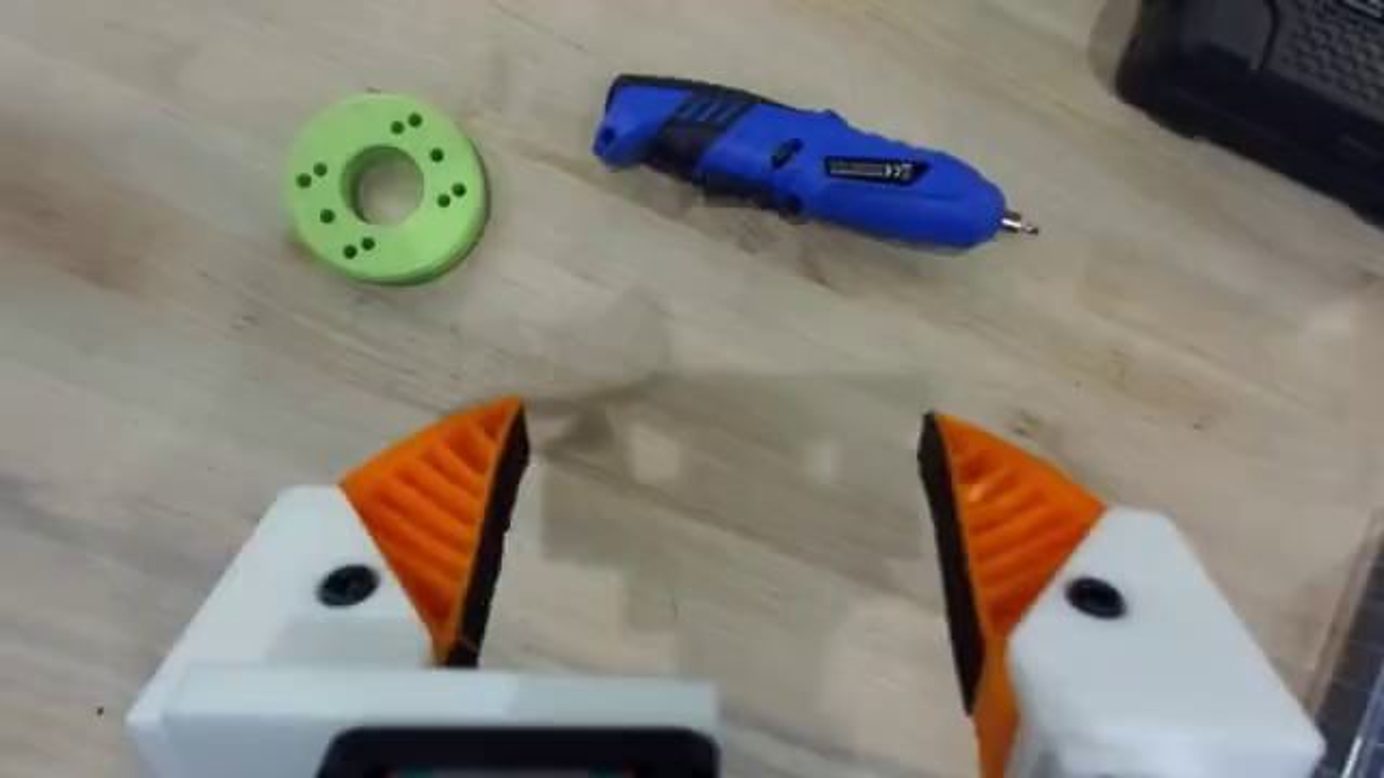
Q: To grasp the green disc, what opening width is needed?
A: The green disc: about 9.0 cm.
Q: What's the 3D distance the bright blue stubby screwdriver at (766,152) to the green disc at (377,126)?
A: 18.1 cm or so.
